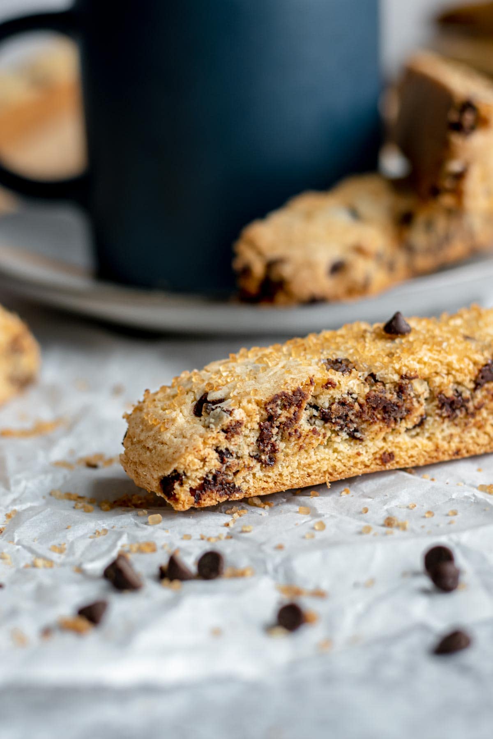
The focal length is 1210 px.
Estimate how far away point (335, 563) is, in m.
0.24
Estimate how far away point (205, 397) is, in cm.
25.5
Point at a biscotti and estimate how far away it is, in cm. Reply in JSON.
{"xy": [323, 245], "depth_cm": 31.9}
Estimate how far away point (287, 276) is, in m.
0.32
